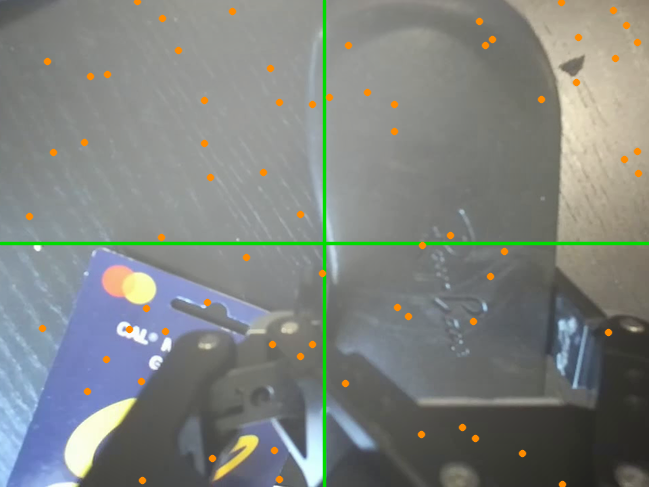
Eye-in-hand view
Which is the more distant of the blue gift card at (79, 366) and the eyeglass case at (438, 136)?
the blue gift card

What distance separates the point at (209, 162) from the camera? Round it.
18 centimetres

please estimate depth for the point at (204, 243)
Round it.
18 centimetres

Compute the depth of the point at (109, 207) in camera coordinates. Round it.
18 centimetres

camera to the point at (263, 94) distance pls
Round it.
17 centimetres

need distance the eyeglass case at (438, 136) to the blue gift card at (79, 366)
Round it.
15 centimetres

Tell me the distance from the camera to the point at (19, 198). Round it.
17 centimetres

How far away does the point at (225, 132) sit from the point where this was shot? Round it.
17 centimetres

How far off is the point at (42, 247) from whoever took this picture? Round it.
18 centimetres

